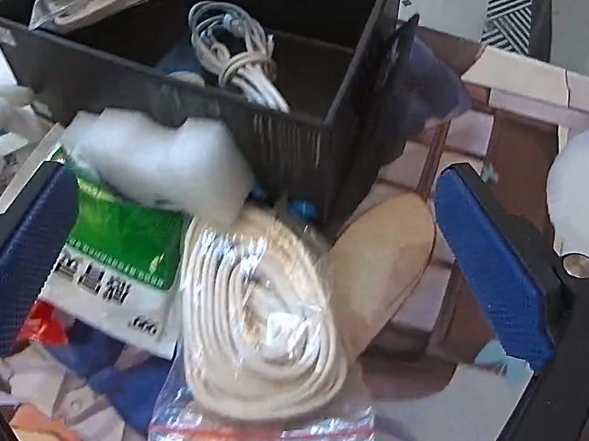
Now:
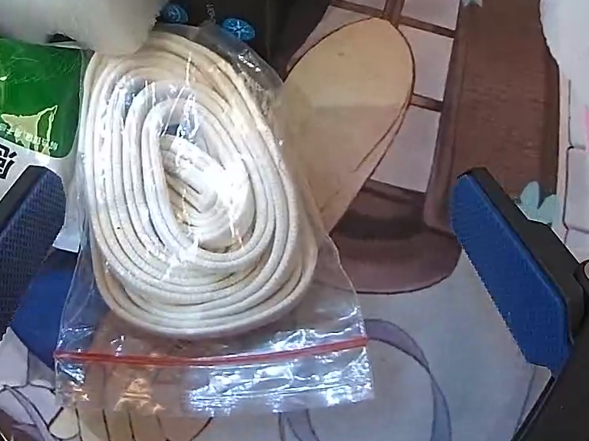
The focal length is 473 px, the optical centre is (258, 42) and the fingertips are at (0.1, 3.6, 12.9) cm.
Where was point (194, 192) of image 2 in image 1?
[264, 323]
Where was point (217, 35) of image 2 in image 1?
[288, 214]
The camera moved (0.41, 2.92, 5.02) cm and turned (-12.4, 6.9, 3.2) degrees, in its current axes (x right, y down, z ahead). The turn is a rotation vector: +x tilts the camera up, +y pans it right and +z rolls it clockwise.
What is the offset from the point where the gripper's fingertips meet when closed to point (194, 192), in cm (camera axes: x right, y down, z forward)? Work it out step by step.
Same point in image 1: (264, 323)
Lens distortion: too large to triangulate
Depth by eye ≈ 11.4 cm
Right of the camera ≈ -1.6 cm
Down from the camera ≈ 3.8 cm
From the fingertips = (right, down, depth) - fingertips = (-1.6, 3.8, 11.4) - (0.1, 3.6, 12.9) = (-1.7, 0.2, -1.5) cm
Between the fingers? yes
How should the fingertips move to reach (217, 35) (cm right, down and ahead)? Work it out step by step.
Same point in image 1: (288, 214)
Lens distortion: too large to triangulate
Depth by eye ≈ 13.5 cm
Right of the camera = (x - centre x) × depth / focal length = (217 - 258) × 13.5 / 473 = -1.2 cm
Down from the camera = (y - centre y) × depth / focal length = (35 - 42) × 13.5 / 473 = -0.2 cm
From the fingertips = (right, down, depth) - fingertips = (-1.2, -0.2, 13.5) - (0.1, 3.6, 12.9) = (-1.3, -3.8, 0.6) cm
Between the fingers? no
